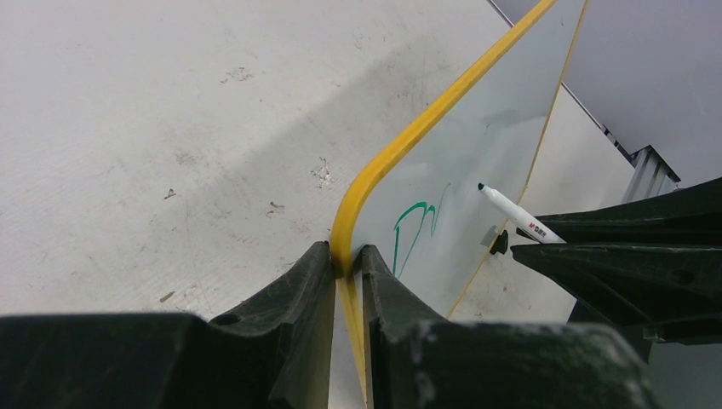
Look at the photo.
**Could you estimate how far the marker seen at column 519, row 216 is from the fingertips of the gripper? Use centimetres. No need to be exact.**
12 centimeters.

